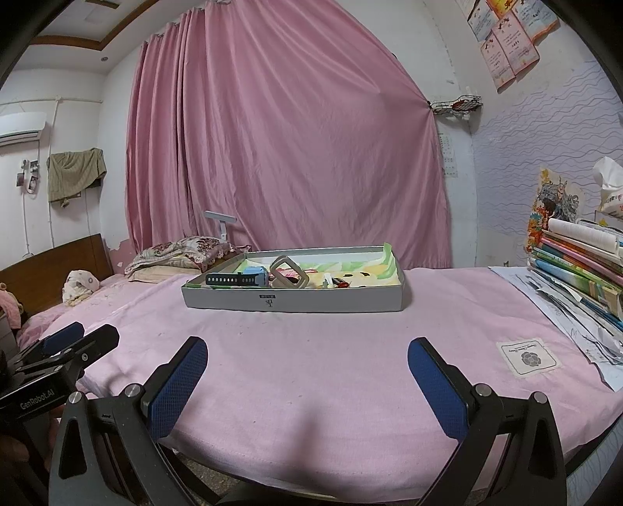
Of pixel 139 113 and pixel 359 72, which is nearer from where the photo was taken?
pixel 359 72

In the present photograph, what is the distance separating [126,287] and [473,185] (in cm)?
217.7

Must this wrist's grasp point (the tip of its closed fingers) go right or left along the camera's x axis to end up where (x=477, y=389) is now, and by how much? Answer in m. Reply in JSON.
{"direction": "right", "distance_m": 0.057}

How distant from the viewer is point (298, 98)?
1155mm

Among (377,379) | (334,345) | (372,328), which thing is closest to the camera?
(377,379)

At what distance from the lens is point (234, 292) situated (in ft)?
1.085

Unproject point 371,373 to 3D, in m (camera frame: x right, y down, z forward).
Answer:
(0.056, 0.090, 0.193)

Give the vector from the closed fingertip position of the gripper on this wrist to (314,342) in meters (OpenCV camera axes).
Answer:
(0.005, 0.041, 0.123)

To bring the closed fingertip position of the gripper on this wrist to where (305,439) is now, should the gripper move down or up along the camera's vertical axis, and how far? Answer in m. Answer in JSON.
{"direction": "down", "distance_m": 0.077}

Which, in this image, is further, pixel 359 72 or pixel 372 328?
pixel 359 72

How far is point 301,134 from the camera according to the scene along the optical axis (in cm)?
123.6

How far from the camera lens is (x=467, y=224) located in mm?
1179

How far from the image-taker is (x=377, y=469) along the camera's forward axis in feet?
0.333

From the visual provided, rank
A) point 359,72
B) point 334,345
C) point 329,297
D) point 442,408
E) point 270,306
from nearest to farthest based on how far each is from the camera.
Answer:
point 442,408 → point 334,345 → point 329,297 → point 270,306 → point 359,72

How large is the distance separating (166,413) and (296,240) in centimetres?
141.1

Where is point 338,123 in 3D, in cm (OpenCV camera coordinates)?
(17.4, -83.5, 115.9)

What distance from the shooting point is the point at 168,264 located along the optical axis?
1.214m

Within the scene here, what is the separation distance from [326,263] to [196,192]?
4.327ft

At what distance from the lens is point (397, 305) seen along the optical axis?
288 millimetres

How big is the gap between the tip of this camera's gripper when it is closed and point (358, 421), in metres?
0.080

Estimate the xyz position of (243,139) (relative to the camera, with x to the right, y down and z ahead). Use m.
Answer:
(-0.411, -0.837, 1.310)

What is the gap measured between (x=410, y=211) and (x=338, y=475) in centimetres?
134.0

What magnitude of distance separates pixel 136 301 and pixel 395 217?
4.171ft

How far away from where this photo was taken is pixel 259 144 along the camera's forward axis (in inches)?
51.46

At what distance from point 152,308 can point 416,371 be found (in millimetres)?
440

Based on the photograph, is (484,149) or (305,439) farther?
(484,149)

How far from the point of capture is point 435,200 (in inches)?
46.36
